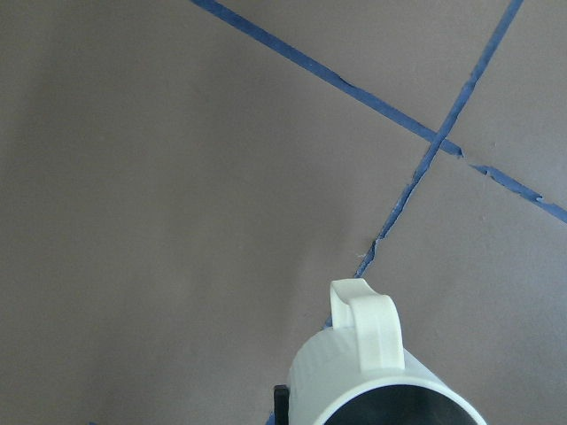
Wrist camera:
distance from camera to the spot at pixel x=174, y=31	0.333 meters
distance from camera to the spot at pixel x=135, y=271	0.372 meters
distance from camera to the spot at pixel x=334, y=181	0.373 meters
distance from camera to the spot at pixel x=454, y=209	0.390 meters
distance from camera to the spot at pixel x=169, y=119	0.348 meters
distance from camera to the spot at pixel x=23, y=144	0.340 meters
